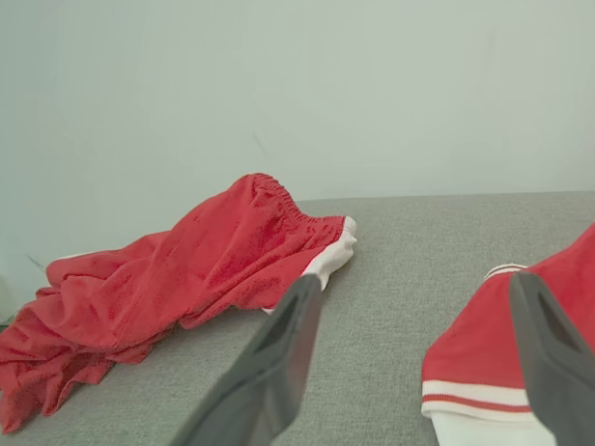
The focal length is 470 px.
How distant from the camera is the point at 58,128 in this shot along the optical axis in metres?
0.828

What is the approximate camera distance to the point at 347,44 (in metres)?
0.629

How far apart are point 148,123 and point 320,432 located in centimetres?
63.5

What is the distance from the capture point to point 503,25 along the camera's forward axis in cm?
55.3

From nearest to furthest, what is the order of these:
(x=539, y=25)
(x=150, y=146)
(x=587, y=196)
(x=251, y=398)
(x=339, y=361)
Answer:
(x=251, y=398) → (x=339, y=361) → (x=587, y=196) → (x=539, y=25) → (x=150, y=146)

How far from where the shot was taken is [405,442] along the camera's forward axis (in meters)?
0.215

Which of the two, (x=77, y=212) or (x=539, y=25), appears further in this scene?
(x=77, y=212)

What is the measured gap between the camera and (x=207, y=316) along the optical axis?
32.0 cm

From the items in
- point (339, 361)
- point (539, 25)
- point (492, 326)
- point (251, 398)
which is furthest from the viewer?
point (539, 25)

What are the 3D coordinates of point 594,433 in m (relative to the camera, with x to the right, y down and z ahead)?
(0.045, 0.033, 0.061)

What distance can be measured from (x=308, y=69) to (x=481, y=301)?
19.59 inches

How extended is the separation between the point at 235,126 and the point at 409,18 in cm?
28.8

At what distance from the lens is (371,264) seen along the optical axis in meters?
0.364

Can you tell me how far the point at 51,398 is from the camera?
0.315m

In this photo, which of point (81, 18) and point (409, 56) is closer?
point (409, 56)

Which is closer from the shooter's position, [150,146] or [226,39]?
[226,39]

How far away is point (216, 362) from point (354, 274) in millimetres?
116

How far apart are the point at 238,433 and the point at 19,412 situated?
0.295 metres

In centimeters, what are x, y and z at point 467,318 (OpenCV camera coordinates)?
(8.9, 5.0, 23.1)

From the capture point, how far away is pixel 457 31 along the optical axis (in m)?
0.575

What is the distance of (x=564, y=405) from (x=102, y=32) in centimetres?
78.6

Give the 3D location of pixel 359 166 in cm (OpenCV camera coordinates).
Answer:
(9.1, -8.2, 69.0)

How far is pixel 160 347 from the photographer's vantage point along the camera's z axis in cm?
33.8
